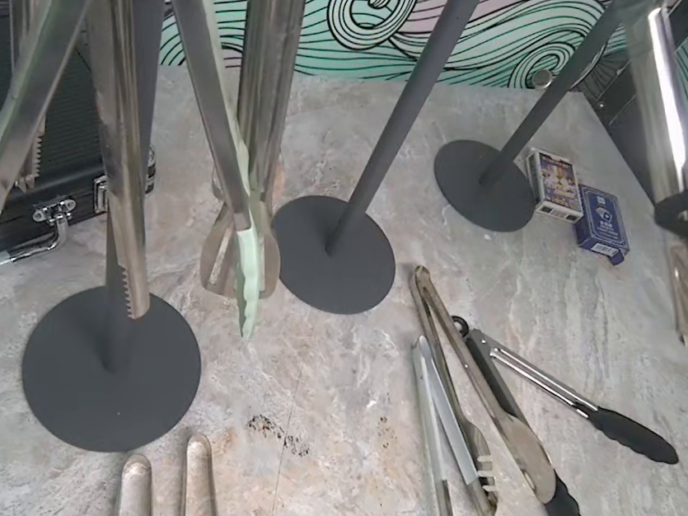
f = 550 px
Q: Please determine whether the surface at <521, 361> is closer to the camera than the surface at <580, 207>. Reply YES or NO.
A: YES
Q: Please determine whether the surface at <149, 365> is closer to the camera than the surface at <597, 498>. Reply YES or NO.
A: YES
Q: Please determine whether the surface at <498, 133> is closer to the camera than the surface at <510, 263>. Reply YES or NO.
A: NO
